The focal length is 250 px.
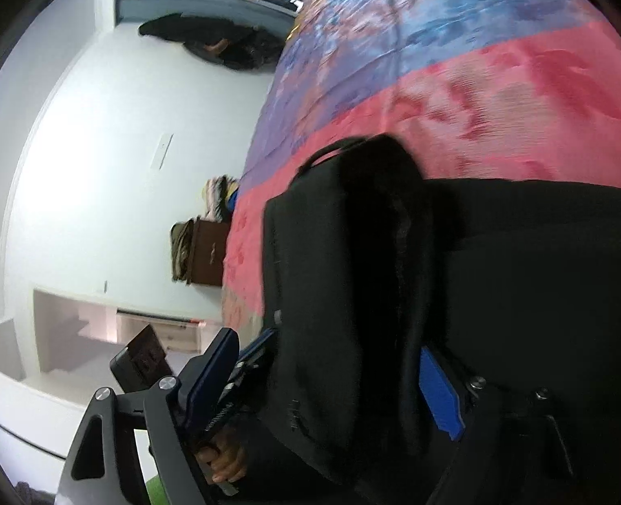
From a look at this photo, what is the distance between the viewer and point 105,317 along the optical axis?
2.297 meters

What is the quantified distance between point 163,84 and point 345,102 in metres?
2.395

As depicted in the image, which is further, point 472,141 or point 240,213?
point 240,213

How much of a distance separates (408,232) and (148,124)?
235.6 centimetres

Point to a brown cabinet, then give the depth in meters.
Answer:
(210, 252), 1.523 meters

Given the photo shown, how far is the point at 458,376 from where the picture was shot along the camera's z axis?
7.5 cm

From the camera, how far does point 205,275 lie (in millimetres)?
1528

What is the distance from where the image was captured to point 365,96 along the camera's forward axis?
0.220m

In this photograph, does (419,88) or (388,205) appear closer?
(388,205)

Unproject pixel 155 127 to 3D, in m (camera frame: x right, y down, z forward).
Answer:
(-1.324, -1.086, 1.654)

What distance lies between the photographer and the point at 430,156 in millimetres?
137

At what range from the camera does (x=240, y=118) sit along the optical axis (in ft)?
6.632

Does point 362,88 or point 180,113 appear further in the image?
point 180,113

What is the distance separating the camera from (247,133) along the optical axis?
6.778 ft

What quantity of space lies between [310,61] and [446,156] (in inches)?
18.15

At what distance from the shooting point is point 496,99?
0.308 ft

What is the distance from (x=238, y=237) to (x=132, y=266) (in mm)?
1570

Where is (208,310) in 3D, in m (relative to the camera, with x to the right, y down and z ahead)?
(-0.840, 0.468, 1.897)
